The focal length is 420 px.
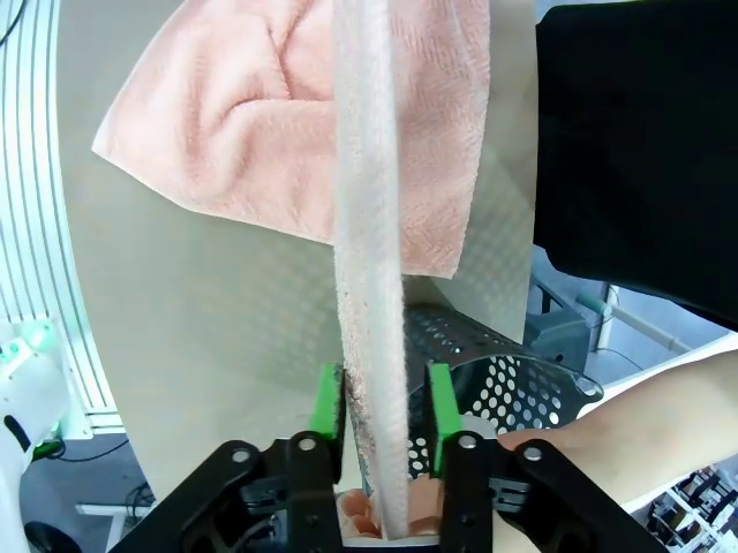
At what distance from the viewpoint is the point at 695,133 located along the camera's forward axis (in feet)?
0.949

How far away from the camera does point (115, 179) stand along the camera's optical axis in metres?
0.396

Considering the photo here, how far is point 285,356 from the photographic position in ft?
1.694

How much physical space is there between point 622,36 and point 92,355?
2.889 feet

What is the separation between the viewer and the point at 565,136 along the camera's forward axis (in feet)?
1.587

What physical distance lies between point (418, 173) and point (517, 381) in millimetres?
289

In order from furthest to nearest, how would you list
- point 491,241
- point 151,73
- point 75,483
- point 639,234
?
point 75,483 > point 491,241 > point 639,234 > point 151,73

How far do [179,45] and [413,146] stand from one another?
0.965 ft

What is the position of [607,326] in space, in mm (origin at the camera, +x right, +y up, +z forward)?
(1171, -210, 1839)

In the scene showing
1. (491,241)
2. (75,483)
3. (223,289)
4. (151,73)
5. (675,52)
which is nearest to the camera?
(675,52)

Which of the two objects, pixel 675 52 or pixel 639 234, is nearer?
pixel 675 52

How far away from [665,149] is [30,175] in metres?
0.829

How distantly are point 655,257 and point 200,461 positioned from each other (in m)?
0.647

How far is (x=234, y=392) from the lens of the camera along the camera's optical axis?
51.5cm

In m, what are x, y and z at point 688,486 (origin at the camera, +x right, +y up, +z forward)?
(2.811, -1.792, 2.593)

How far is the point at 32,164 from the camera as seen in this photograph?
1.526ft

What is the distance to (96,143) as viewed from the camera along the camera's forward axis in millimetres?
375

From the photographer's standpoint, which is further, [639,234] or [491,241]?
[491,241]

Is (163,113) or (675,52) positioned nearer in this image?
(675,52)

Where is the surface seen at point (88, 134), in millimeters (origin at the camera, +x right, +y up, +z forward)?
(-316, 168, 370)

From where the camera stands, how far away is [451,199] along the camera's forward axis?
1.661 ft

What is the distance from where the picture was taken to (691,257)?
13.01 inches

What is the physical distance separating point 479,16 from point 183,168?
0.399 metres
